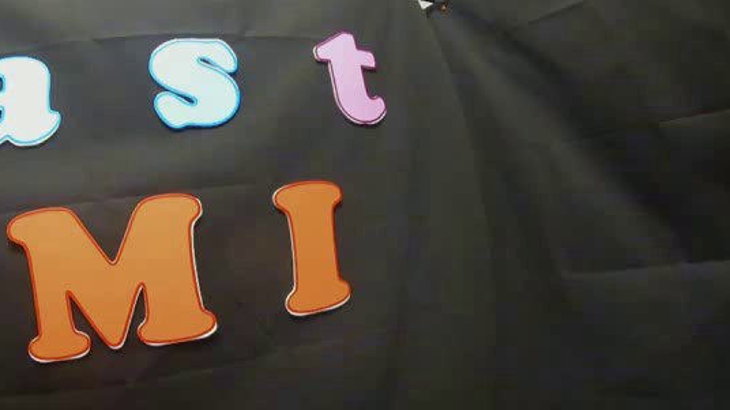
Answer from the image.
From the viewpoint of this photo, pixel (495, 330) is 4.2 feet away.
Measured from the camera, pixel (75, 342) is 2.0 feet away.
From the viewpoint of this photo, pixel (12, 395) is 1.7 feet away.
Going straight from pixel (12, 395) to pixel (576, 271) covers 4.5 feet.
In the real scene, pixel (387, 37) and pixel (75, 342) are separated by 4.1 feet, point to point.
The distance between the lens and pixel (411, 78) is 4.2 feet.
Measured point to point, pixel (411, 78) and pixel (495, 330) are 2.9 feet apart.
